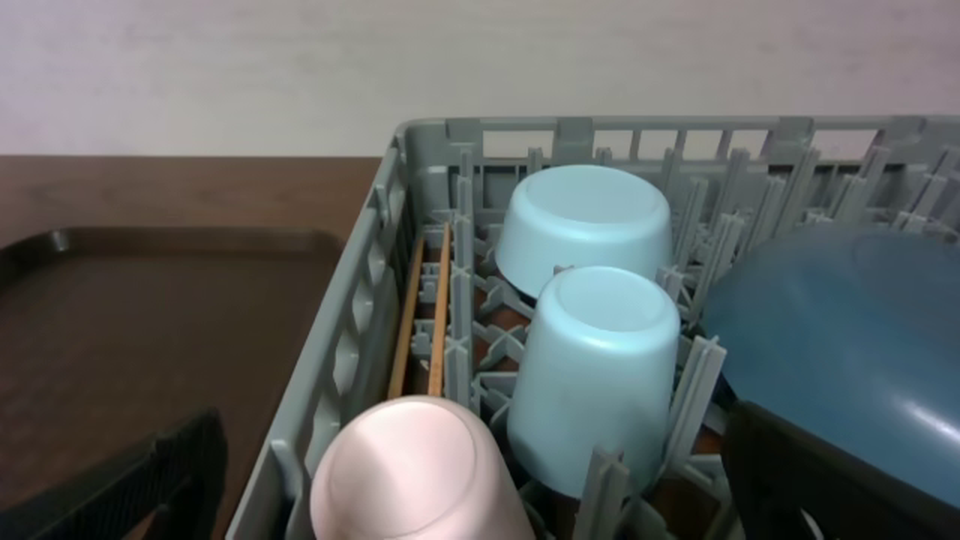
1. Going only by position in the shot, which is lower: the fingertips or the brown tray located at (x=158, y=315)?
The fingertips
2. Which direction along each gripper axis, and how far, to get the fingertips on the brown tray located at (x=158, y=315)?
Left: 9.2 inches, down: 4.2 inches, forward: 9.1 inches
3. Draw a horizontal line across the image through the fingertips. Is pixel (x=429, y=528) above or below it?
Below
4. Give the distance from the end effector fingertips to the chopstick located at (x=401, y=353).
8.2 inches
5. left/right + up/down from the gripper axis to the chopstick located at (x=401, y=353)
Left: 1.8 inches, down: 3.9 inches
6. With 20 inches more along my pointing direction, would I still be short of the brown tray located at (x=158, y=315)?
No
